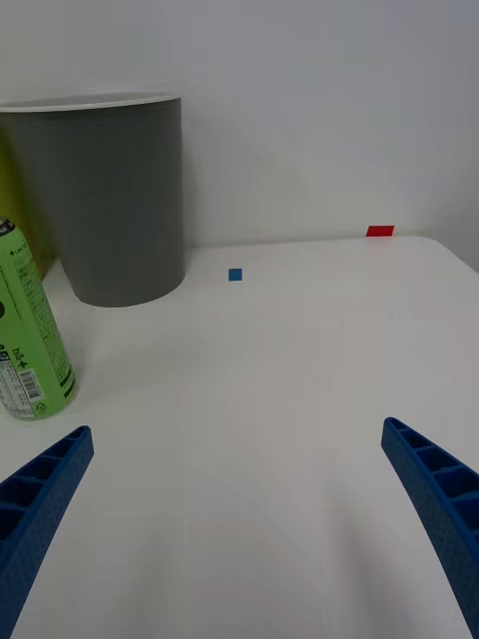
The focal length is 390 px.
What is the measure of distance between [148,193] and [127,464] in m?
0.284

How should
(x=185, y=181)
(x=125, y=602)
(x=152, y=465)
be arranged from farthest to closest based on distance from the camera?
(x=185, y=181) → (x=152, y=465) → (x=125, y=602)

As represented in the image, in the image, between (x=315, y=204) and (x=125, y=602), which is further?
(x=315, y=204)

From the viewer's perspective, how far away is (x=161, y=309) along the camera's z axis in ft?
1.621

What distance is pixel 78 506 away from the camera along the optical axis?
10.81 inches

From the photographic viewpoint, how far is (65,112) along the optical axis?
0.352m

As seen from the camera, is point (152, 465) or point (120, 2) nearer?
point (152, 465)

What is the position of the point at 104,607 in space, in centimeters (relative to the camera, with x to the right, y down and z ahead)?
(-7.5, 16.4, 22.2)

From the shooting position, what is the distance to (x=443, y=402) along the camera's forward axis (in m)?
0.344

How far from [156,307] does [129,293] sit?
3.7cm

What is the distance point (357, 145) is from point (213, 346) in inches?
15.22

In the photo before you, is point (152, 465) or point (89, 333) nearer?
point (152, 465)

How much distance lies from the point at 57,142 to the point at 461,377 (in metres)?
0.446

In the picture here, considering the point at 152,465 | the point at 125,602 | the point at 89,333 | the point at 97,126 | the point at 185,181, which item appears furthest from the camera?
the point at 185,181

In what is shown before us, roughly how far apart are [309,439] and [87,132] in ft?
1.124

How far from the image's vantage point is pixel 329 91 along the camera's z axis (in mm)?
535

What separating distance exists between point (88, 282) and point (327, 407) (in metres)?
0.322

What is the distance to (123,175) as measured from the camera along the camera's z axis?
0.405 meters

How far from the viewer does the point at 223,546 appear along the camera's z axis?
0.815 ft

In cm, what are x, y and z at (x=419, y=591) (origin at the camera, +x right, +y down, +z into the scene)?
(10.6, 15.5, 22.3)

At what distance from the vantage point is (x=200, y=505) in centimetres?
27.2

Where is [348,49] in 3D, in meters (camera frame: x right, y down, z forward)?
(0.149, -0.359, 0.509)

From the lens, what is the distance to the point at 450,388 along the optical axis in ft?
1.174
